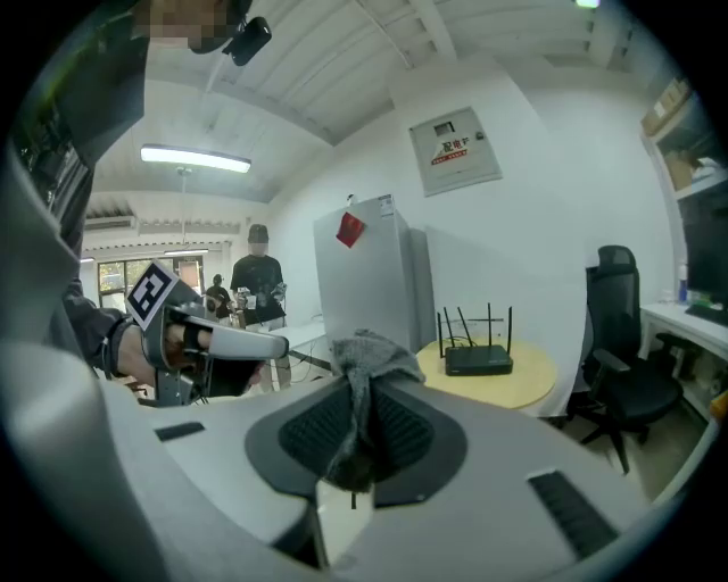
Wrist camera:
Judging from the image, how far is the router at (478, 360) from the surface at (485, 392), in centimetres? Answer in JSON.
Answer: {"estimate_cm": 14}
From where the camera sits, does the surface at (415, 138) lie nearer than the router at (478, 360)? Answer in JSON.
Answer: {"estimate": false}
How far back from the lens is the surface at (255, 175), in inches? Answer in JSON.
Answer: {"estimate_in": 84}
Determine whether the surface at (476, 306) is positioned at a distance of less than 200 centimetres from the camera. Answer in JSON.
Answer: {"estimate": true}
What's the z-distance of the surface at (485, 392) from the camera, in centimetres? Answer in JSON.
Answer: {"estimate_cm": 43}
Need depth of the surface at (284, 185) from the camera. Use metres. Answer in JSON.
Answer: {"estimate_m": 2.37}
